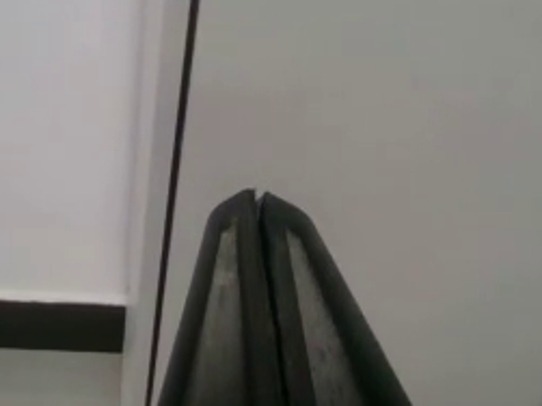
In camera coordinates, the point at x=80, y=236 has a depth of 64.0 cm.
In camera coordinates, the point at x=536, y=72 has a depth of 27.1 cm.
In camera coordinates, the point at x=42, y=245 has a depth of 63.9 cm.
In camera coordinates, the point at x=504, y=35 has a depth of 25.9 cm.
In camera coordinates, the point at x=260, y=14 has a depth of 23.4 cm.
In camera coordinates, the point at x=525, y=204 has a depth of 31.4 cm.
